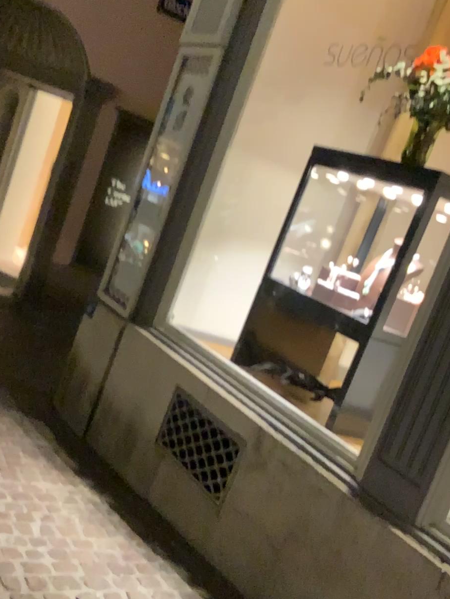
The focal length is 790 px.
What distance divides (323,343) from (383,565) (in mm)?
1983

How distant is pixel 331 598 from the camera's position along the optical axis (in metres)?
2.77

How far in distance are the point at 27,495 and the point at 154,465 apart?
69cm

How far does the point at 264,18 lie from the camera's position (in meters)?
4.20

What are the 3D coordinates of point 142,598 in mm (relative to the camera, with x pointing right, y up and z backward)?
(-299, -1093, -2841)

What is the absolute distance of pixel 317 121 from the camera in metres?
4.52

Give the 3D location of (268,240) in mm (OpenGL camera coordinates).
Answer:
(247, 336, -4532)

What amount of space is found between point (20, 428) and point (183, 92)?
6.96ft

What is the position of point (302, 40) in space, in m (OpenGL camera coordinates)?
(0.41, 1.40, -4.36)

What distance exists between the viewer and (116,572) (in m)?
2.99

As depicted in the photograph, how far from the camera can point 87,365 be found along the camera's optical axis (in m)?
4.69

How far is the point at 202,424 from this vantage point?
3.71 meters

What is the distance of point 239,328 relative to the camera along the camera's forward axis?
4.38 metres

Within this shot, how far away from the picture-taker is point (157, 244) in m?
4.51

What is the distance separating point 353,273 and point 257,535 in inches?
71.9

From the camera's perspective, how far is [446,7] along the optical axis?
4.46 metres

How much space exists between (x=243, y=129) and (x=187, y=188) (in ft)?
1.43
